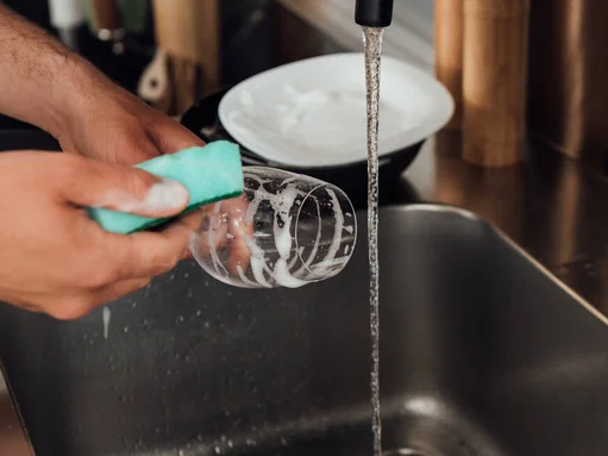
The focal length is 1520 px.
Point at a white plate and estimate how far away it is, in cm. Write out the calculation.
Pixel: (331, 111)
Edges: (219, 118), (452, 101)
Apparent size = sqrt((452 - 219)**2 + (118 - 101)**2) = 234 px
Actual size ~ 21.4 cm
Depth = focal length * actual size / apparent size = 1520 * 21.4 / 234 = 139.0 cm
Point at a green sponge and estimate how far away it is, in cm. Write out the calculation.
Pixel: (189, 172)
Edges: (99, 223), (240, 156)
Apparent size = sqrt((240 - 99)**2 + (223 - 156)**2) = 156 px
Actual size ~ 9.6 cm
Depth = focal length * actual size / apparent size = 1520 * 9.6 / 156 = 93.5 cm
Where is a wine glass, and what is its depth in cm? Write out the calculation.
Pixel: (277, 232)
Edges: (190, 247), (356, 219)
Apparent size = sqrt((356 - 190)**2 + (247 - 219)**2) = 168 px
Actual size ~ 11.8 cm
Depth = focal length * actual size / apparent size = 1520 * 11.8 / 168 = 106.8 cm
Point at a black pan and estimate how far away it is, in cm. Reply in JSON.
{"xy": [208, 133], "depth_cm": 137.1}
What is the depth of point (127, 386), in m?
1.327
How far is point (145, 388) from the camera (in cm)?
133.5
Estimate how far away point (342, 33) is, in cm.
176.0
